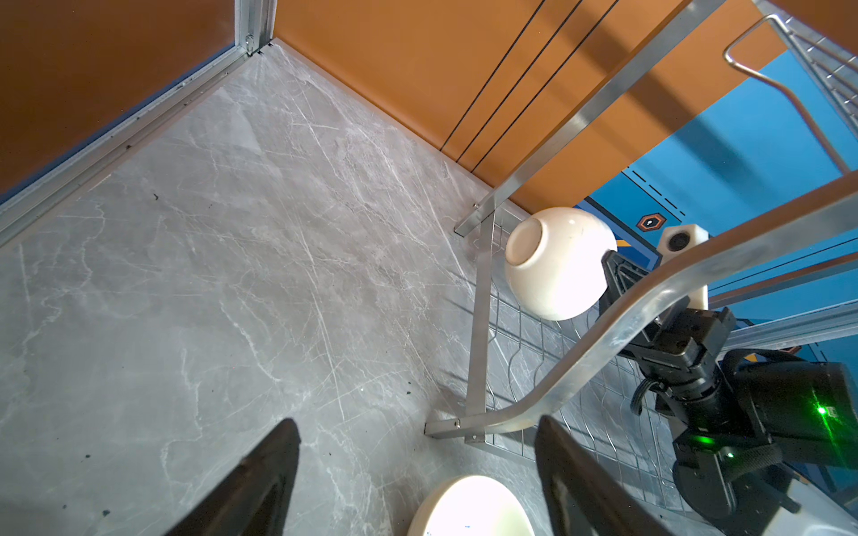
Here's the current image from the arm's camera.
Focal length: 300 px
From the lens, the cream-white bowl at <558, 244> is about 28.7 cm away.
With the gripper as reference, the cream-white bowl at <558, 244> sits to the right.
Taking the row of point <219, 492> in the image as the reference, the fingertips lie above it.
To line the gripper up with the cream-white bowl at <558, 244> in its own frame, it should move 13.3 cm right and 2.6 cm down.
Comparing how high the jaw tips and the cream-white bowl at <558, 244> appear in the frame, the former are lower.
